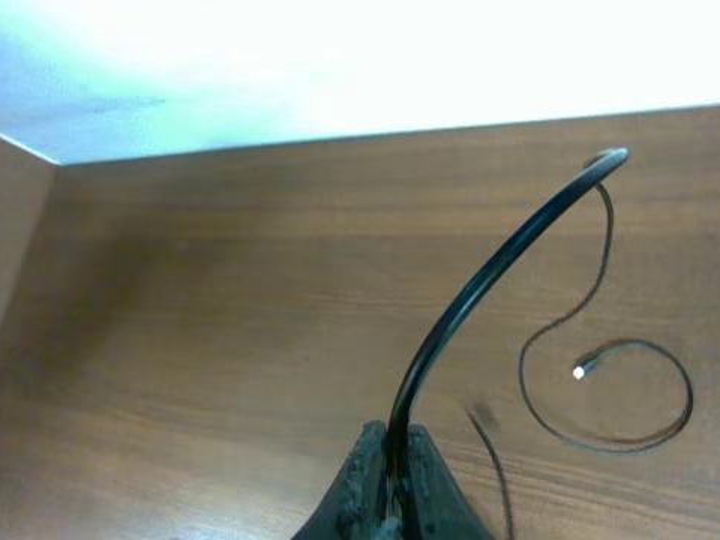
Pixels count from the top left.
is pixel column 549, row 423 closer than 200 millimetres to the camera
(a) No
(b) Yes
a
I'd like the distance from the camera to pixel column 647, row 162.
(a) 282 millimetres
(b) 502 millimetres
b
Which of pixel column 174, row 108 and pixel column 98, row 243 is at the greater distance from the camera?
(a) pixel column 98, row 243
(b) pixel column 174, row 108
a
